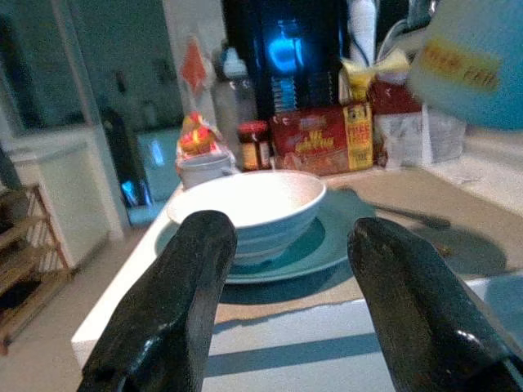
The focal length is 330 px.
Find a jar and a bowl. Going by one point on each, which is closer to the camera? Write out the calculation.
Jar: at (253, 132), depth: about 61.9 cm
Bowl: at (271, 206), depth: about 37.6 cm
Comparison: 37.6 < 61.9
Answer: bowl
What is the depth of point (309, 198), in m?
0.343
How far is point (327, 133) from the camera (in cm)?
56.9
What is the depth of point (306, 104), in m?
0.738
